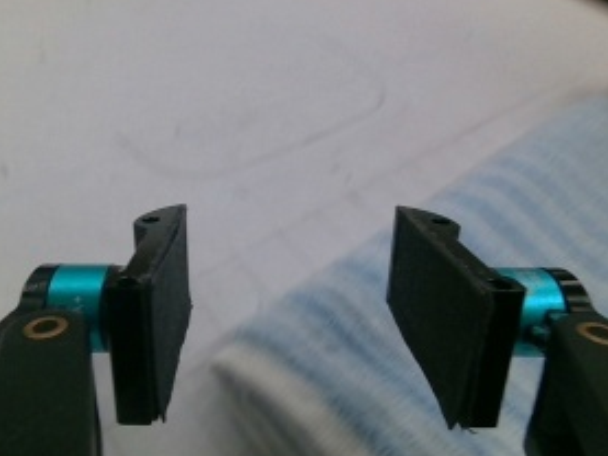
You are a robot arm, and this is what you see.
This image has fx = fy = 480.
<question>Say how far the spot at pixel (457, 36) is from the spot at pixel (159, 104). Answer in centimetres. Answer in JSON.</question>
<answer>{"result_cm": 22.7}</answer>
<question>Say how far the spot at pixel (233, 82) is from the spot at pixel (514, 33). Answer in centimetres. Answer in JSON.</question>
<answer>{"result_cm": 24.6}</answer>
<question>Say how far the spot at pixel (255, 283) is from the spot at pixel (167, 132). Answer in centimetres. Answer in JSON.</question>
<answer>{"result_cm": 7.6}</answer>
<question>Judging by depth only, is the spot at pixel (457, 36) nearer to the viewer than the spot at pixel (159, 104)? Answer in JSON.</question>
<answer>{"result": false}</answer>
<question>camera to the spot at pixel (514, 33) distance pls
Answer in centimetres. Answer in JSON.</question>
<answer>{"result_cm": 36.5}</answer>
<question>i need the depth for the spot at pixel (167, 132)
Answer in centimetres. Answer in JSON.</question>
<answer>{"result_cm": 18.4}</answer>
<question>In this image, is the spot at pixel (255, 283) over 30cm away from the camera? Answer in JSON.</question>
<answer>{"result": false}</answer>
